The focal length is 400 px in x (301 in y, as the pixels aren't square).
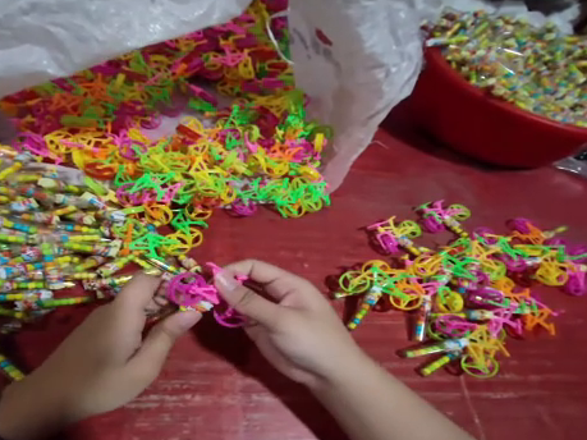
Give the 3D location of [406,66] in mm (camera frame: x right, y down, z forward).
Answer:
(112, -204, 460)

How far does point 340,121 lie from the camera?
21.63 inches

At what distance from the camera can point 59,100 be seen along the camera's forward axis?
42.6cm

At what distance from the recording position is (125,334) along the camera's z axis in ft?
0.756

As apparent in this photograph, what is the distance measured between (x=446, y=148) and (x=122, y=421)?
639 millimetres

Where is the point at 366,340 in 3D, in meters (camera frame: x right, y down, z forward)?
(0.072, 0.161, 0.402)

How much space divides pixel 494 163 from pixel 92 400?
675 millimetres

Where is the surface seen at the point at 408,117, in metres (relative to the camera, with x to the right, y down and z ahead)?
(0.171, -0.203, 0.677)

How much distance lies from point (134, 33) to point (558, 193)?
659 mm

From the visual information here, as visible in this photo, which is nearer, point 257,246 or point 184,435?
point 184,435

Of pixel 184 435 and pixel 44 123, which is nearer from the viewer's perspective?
pixel 184 435

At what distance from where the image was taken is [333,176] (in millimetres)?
525

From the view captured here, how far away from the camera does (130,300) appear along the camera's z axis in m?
0.245

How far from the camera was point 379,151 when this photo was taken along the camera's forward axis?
640 millimetres

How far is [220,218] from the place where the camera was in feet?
1.498

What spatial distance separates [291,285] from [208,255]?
15.3cm

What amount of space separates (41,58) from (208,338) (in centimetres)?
33.4

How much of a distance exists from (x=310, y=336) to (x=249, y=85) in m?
0.511

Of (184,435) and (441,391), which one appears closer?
(184,435)

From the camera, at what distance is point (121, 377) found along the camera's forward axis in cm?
22.3

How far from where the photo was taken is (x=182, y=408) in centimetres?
30.2
